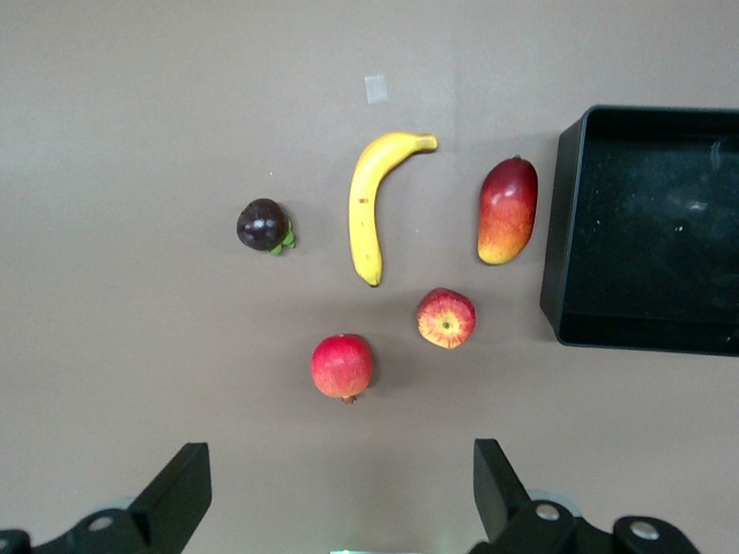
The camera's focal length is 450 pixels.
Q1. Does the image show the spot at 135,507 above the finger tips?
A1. No.

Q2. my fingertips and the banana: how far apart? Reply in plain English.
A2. The fingertips are 0.407 m from the banana.

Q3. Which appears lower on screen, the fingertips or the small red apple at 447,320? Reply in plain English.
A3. In the picture, the fingertips appear lower than the small red apple at 447,320.

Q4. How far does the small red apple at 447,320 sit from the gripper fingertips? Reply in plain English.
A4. Looks like 0.359 m.

